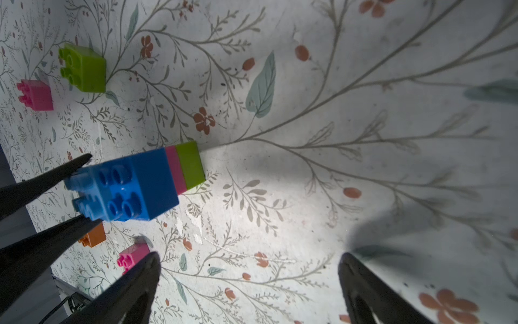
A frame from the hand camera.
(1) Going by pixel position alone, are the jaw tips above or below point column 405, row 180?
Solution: below
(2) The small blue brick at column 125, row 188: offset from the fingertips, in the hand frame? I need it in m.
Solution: left 0.068 m, up 0.031 m, forward 0.017 m
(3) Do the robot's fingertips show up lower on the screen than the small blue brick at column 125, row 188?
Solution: yes
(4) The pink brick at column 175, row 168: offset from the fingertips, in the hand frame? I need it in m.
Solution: left 0.051 m, up 0.030 m, forward 0.041 m
